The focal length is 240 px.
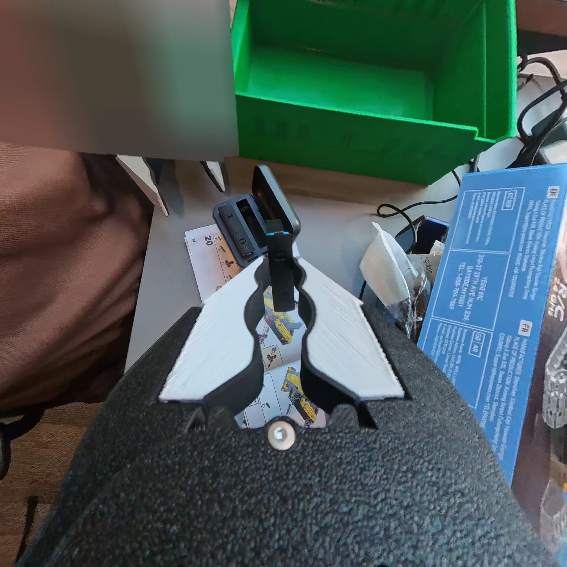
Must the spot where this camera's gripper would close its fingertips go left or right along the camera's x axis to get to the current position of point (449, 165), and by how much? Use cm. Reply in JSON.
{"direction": "right", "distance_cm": 19.0}

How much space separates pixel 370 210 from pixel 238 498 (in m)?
0.32

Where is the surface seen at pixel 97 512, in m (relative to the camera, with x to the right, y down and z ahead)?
(-0.032, 0.039, 0.041)

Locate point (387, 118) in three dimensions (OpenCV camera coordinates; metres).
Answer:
(0.094, -0.149, 0.215)

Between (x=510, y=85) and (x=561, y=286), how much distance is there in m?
0.22

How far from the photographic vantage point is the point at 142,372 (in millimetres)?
69

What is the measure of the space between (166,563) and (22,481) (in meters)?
1.35

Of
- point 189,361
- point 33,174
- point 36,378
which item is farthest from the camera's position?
point 36,378

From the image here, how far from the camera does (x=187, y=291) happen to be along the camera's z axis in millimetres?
282

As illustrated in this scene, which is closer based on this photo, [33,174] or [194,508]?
[194,508]

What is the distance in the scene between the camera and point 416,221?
0.841ft

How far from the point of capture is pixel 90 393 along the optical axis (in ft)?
1.15

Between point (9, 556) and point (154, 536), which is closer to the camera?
point (154, 536)

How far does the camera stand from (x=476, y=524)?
1.58 inches

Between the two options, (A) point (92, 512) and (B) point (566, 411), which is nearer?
(A) point (92, 512)

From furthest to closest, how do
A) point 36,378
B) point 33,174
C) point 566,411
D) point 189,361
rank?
point 36,378, point 33,174, point 566,411, point 189,361

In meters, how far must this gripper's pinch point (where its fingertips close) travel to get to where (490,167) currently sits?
0.36

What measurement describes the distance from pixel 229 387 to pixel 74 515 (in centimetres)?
3.5

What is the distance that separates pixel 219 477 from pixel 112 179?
1.144 feet

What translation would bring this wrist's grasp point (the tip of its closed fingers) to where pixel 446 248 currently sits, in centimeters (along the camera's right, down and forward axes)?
(11.9, -1.1, 1.9)

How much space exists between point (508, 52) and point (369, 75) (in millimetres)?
161

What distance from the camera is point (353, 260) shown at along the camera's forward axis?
0.30m

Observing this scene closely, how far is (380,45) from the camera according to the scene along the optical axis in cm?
32.3

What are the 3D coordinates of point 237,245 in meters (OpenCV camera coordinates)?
(-0.045, -0.038, 0.235)

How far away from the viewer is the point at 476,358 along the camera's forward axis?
0.14 meters

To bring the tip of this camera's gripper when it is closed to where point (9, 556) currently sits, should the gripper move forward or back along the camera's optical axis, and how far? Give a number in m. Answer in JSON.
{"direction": "forward", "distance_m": 0.634}

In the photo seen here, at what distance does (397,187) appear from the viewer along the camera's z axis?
31.7 centimetres
